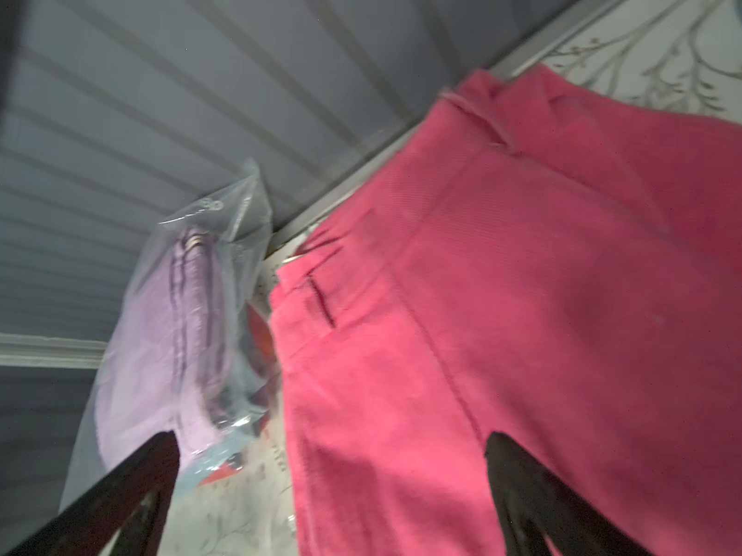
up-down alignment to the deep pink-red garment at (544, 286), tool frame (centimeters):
2.1 up
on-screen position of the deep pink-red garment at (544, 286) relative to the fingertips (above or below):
above
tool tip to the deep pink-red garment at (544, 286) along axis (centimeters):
6.0
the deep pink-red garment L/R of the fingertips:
right
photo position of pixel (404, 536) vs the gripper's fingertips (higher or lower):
lower
